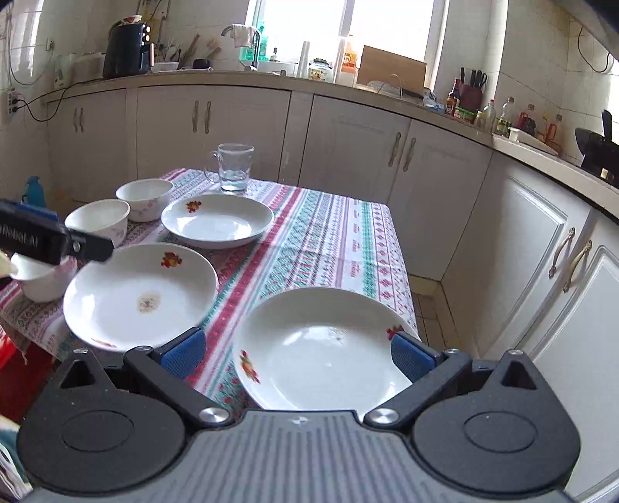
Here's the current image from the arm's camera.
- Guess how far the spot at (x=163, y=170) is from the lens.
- Roughly 48.4 inches.
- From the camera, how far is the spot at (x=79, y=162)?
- Roughly 49.4 inches.
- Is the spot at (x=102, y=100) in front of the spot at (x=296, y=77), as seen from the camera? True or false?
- False.
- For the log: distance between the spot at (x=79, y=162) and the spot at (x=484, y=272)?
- Roughly 82.7 inches.
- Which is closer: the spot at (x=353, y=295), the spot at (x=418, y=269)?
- The spot at (x=353, y=295).
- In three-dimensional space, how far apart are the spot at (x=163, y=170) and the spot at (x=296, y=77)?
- Roughly 29.9 inches.
